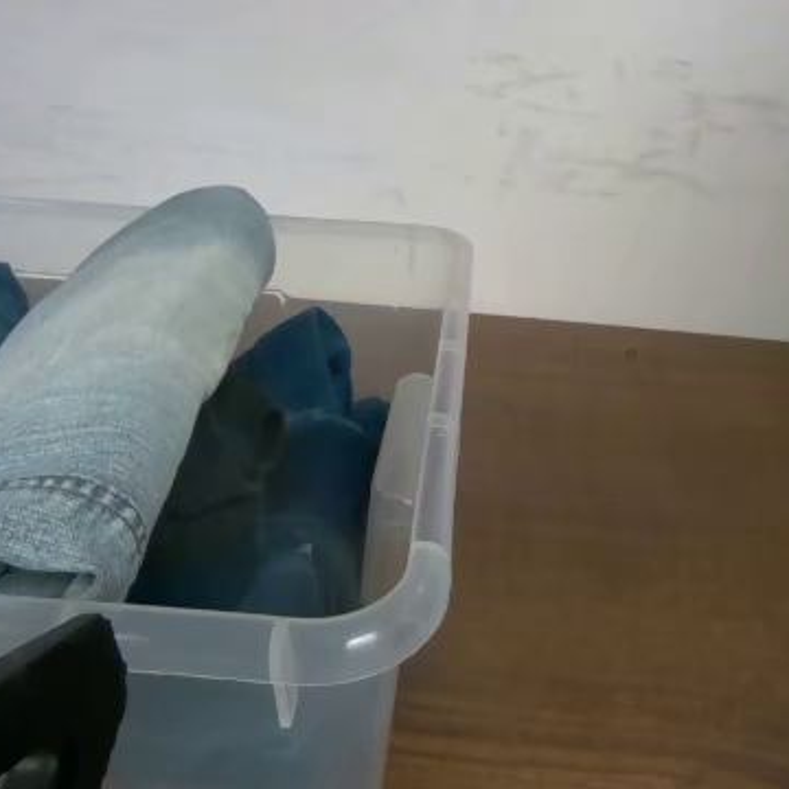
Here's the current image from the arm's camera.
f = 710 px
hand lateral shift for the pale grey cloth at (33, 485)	9.4 cm left
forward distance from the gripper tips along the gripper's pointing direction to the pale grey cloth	6.1 cm
